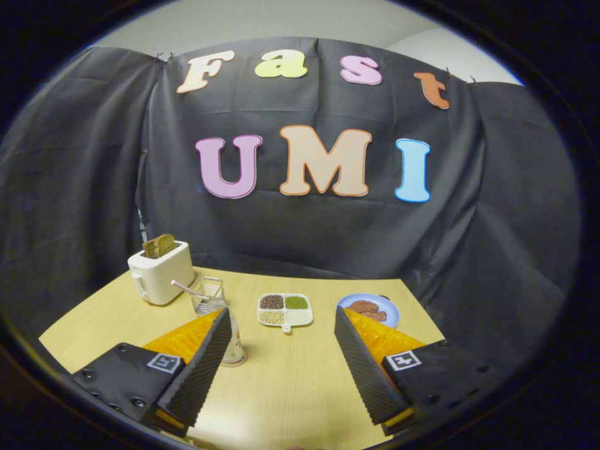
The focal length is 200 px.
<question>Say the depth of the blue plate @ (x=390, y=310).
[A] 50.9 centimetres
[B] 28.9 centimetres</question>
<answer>[A]</answer>
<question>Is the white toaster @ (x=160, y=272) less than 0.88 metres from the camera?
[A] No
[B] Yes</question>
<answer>[B]</answer>
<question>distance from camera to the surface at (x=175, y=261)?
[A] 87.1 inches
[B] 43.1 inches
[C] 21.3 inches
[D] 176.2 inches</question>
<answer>[C]</answer>
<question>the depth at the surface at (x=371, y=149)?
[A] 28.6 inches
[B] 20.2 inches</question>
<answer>[A]</answer>
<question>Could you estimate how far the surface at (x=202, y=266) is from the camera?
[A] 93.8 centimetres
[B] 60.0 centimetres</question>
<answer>[A]</answer>
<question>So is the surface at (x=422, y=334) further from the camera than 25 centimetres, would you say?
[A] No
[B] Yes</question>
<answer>[B]</answer>
